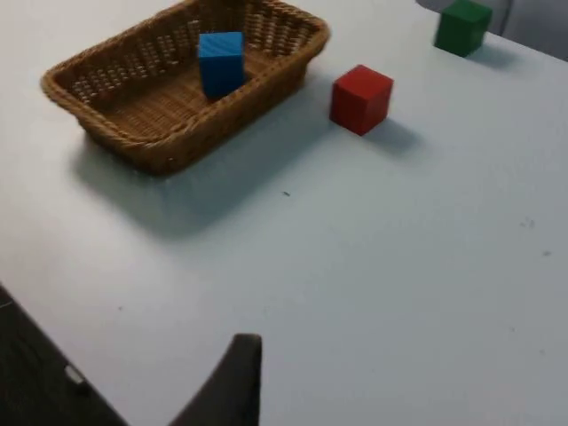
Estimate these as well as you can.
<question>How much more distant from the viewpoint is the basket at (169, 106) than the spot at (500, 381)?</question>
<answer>The range offset of the basket at (169, 106) beyond the spot at (500, 381) is 223 mm.</answer>
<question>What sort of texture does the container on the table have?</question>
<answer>A woven, wicker-like texture</answer>
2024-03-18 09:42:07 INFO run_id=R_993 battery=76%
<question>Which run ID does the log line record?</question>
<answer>The run ID is R_993.</answer>
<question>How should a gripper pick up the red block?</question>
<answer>Grip it by two opposite sides</answer>
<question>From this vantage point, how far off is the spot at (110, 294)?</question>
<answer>Judging by eye, the spot at (110, 294) is 469 mm from the camera.</answer>
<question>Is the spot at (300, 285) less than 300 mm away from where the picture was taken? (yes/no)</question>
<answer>no</answer>
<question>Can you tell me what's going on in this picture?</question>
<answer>A pale tabletop holds a brown wicker basket with a blue block in it, with a red block and a green block sitting outside it.</answer>
